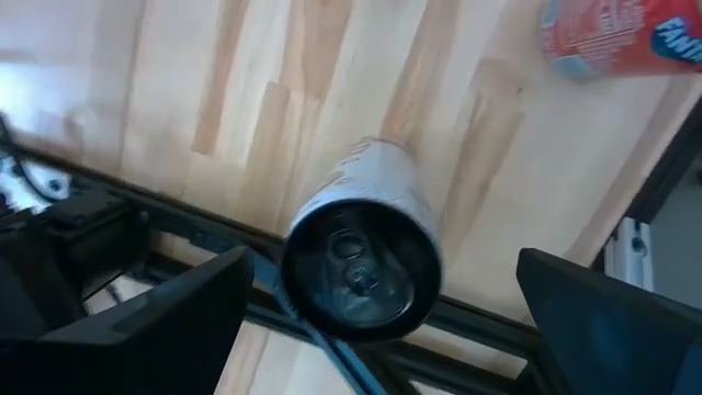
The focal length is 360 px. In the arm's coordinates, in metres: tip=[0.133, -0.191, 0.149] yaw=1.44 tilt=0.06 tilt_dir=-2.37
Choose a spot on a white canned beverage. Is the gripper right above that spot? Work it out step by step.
White canned beverage: at (362, 259)
Where the gripper would land: (386, 250)
Offset right in the image ≈ -0.008 m
Offset up in the image ≈ -0.003 m
Image right, in the arm's axes = (cos(yaw), sin(yaw)) = (cos(1.44), sin(1.44)) = (0.130, 0.991)
Image up, in the arm's axes = (-sin(yaw), cos(yaw)) = (-0.991, 0.130)
Move = offset right * image right + offset up * image up = -0.008 * (0.130, 0.991) + (-0.003) * (-0.991, 0.130) = (0.002, -0.008) m
New position = tip + move = (0.133, -0.191) + (0.002, -0.008) = (0.135, -0.199) m
Distance to move = sqrt(0.002^2 + (-0.008)^2) = 0.008 m
Lined up (within 0.02 m)? 0.008 < 0.02, so yes
